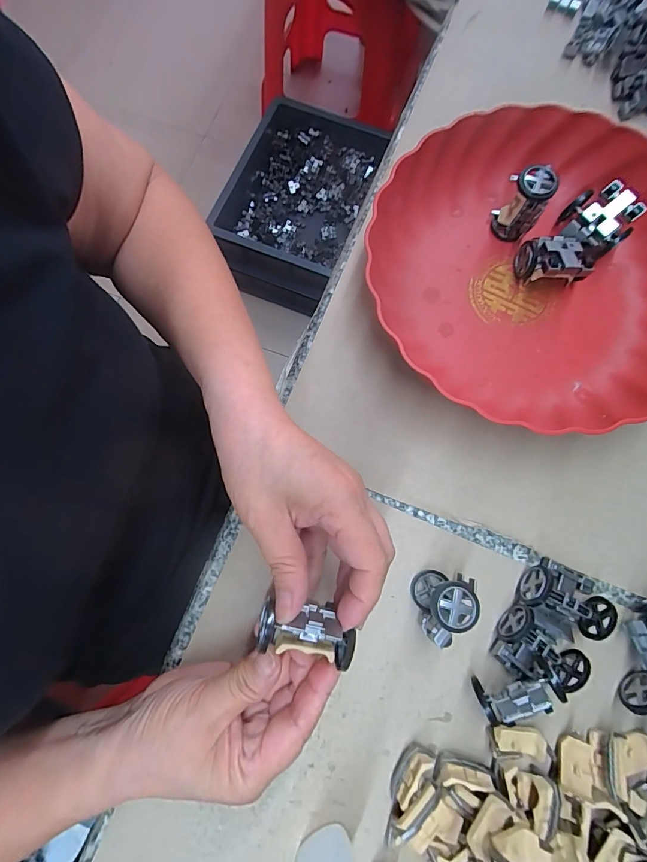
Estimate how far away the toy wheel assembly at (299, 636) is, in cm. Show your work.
Opposite edges: (258, 619), (355, 643)
Real size ~ 5.1 cm
Size in pixels = sqrt((355 - 258)**2 + (643 - 619)**2) = 100 px
Focal length ~ 390 px
Distance = focal length * real size / size in pixels = 390 * 5.1 / 100 = 19.9 cm
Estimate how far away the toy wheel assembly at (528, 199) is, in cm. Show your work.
Opposite edges: (546, 165), (497, 239)
Real size ~ 6.9 cm
Size in pixels = sqrt((546 - 497)**2 + (239 - 165)**2) = 89 px
Distance = focal length * real size / size in pixels = 390 * 6.9 / 89 = 30.2 cm
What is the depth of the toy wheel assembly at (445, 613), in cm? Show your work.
Opposite edges: (441, 572), (441, 648)
Real size ~ 4.9 cm
Size in pixels = 648 - 572 = 76 px
Distance = focal length * real size / size in pixels = 390 * 4.9 / 76 = 25.1 cm
